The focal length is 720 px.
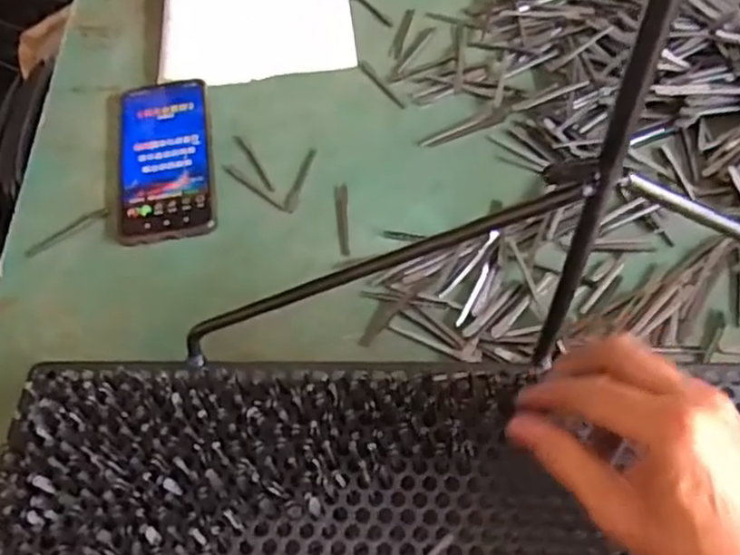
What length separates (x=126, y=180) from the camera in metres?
0.578

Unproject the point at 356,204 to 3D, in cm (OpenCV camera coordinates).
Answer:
(-1.0, -5.8, 56.8)

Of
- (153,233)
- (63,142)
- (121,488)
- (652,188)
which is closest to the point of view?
(652,188)

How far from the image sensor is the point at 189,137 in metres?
0.602

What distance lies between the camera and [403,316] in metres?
0.508

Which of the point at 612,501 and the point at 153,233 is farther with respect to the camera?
the point at 153,233

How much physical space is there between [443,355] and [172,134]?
30.1 centimetres

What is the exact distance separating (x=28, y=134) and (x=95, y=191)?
92mm

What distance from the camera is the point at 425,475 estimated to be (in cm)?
38.5

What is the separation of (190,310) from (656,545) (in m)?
0.368

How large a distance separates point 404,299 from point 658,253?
19.0 cm

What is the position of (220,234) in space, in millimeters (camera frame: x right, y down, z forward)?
(-117, -34, 563)

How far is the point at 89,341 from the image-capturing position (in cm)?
52.6

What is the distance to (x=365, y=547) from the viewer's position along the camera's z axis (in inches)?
14.39

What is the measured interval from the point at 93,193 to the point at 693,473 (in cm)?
48.6

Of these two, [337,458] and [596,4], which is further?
[596,4]

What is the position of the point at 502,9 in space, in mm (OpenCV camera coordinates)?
(125, -252, 673)

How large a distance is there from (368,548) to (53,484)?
17.2 cm

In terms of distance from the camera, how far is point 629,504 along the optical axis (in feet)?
0.974

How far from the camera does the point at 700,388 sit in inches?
11.76

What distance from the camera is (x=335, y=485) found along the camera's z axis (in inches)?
15.00

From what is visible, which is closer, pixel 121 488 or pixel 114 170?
pixel 121 488

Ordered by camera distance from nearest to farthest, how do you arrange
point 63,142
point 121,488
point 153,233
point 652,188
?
point 652,188, point 121,488, point 153,233, point 63,142
